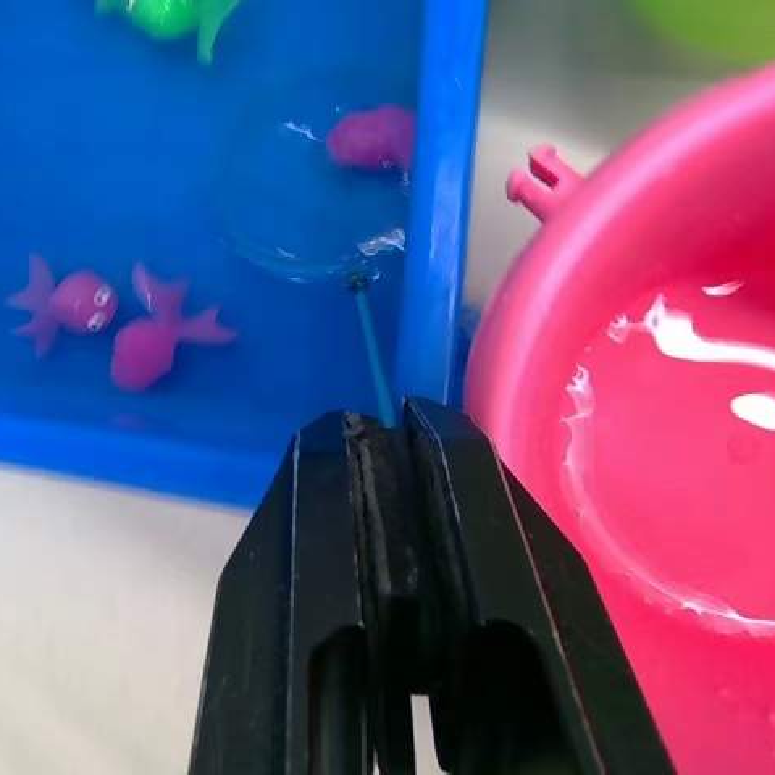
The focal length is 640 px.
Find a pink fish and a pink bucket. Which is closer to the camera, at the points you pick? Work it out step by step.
Pink fish: at (370, 139), depth ≈ 17.1 cm
Pink bucket: at (707, 485), depth ≈ 14.4 cm
Comparison: 14.4 < 17.1
Closer to the camera: pink bucket
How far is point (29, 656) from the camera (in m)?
0.215
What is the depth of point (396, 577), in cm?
6.1
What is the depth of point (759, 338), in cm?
13.9
